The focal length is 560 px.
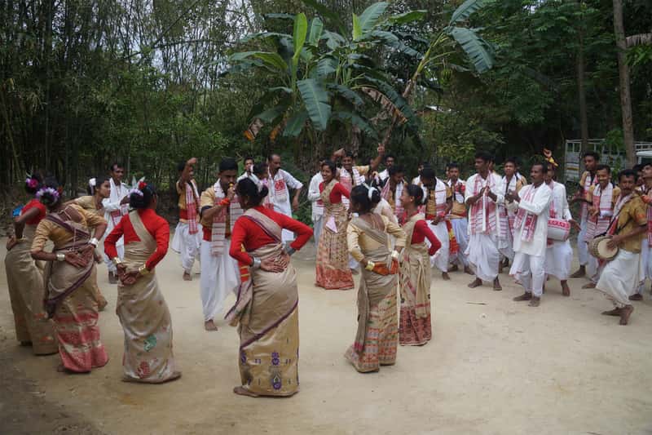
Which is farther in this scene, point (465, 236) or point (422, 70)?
point (422, 70)

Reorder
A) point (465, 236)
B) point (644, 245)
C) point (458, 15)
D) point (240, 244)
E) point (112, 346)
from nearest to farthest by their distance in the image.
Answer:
point (240, 244), point (112, 346), point (644, 245), point (465, 236), point (458, 15)

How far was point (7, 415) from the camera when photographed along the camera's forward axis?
4047 millimetres

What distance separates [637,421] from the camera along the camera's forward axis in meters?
3.96

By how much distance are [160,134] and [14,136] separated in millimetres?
2777

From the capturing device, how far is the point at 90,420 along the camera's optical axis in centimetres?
396

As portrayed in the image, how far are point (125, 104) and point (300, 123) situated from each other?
12.9ft

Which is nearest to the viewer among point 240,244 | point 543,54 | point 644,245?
point 240,244

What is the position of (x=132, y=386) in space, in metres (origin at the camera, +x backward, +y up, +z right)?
(-4.54, -1.38, -1.58)

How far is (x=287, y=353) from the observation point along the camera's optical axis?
4.33 meters

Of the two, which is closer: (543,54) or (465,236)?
(465,236)

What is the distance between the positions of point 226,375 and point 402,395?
153 centimetres

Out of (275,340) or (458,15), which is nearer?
(275,340)

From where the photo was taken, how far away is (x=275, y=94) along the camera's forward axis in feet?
37.4

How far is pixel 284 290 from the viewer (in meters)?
4.27

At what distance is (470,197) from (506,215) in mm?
789

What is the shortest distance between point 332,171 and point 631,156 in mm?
7406

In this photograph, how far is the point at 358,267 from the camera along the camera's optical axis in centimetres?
895

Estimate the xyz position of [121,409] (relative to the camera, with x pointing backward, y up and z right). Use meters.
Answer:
(-4.14, -1.42, -1.52)

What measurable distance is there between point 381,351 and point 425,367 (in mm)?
437

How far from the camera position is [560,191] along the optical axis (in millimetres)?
7312

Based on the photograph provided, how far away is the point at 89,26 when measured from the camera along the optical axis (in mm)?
10555

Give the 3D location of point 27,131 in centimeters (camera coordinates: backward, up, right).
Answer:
(-1096, 169, -589)
